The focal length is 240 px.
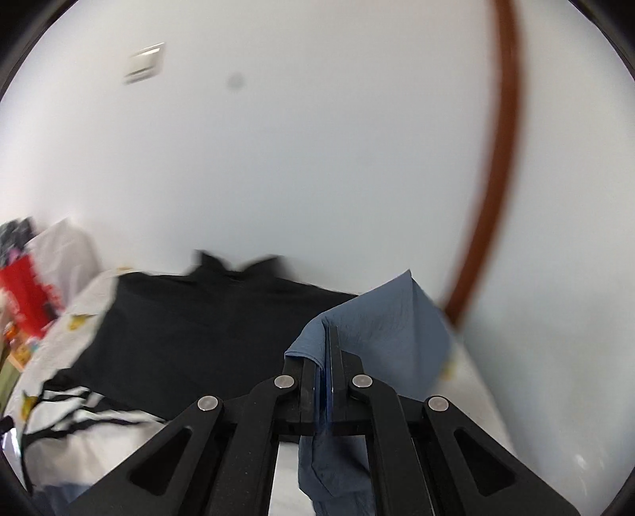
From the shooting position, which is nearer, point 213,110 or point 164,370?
point 164,370

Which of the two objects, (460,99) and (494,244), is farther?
(494,244)

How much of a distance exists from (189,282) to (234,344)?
18.6 centimetres

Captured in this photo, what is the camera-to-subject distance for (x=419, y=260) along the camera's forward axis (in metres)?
0.59

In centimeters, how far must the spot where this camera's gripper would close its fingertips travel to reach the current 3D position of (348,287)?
48.4

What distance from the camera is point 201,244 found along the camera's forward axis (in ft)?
1.73

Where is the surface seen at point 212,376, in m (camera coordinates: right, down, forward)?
(-0.163, 0.162, 0.319)

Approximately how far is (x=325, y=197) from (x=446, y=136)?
32.5 centimetres

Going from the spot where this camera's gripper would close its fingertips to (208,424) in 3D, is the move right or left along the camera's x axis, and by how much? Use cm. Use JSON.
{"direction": "left", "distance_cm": 3.1}

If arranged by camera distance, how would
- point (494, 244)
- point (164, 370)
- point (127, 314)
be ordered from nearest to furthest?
point (164, 370) → point (127, 314) → point (494, 244)

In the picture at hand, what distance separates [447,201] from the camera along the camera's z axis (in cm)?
52.6

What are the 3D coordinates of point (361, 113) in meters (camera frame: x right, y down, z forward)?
(0.084, -0.321, 0.433)

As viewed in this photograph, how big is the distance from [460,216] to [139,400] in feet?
2.47

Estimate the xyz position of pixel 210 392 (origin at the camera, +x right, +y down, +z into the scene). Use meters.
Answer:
(-0.157, 0.177, 0.296)

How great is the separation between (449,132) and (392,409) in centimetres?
60.2

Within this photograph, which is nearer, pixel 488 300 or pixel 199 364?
pixel 199 364

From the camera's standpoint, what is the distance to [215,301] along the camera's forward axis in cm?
45.3

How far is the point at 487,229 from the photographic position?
0.52 metres

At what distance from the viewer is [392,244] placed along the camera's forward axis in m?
0.57

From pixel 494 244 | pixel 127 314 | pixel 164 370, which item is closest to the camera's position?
pixel 164 370

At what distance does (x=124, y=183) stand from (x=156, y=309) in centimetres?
33.4

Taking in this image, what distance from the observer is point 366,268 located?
1.932ft

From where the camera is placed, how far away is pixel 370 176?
492mm

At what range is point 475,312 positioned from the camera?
0.57m

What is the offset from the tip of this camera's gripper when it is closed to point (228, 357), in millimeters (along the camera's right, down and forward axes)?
(-149, 106, 228)

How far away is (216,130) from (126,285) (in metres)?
0.38

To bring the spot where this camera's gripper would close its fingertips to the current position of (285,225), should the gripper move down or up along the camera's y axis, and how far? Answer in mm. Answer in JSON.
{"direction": "up", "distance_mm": 130}
